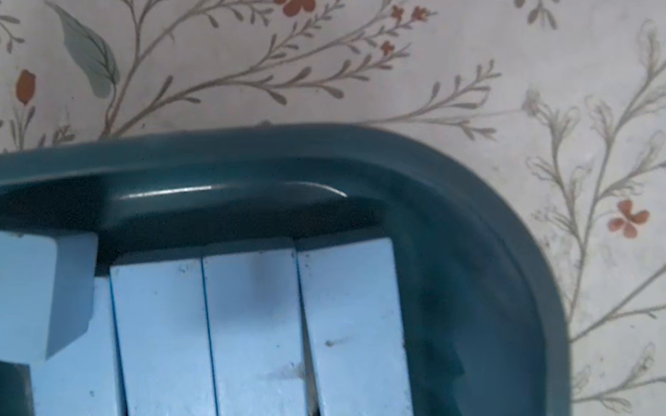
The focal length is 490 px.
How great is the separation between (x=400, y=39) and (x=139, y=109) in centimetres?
8.6

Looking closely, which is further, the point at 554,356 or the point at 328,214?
the point at 328,214

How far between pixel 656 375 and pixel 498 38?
0.394ft

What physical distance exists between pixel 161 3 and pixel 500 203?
11.3 centimetres

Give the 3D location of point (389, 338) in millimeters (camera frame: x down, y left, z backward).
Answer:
(37, -15, -155)

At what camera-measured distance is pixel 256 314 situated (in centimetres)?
14.8

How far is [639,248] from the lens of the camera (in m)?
0.183

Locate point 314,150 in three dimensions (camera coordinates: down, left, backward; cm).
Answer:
(-1.0, 0.4, -9.4)

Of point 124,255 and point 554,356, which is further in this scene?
point 124,255

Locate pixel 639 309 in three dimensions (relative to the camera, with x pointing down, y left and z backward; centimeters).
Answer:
(3.1, -9.8, -18.7)

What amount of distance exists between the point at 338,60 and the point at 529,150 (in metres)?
0.067

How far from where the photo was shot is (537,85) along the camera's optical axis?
6.64 inches

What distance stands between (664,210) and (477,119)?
0.067m

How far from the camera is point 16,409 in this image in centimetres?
15.0

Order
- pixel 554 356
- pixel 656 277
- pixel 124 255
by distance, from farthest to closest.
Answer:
pixel 656 277 > pixel 124 255 > pixel 554 356

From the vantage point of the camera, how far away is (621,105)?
174 mm

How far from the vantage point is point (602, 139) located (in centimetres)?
17.5

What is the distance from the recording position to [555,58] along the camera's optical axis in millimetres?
168

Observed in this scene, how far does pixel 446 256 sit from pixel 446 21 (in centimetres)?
6.8

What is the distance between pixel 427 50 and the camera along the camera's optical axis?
16.1 centimetres

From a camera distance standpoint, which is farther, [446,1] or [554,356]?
[446,1]

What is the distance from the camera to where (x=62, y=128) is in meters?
0.146

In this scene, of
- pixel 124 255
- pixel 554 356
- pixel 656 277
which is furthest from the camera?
pixel 656 277
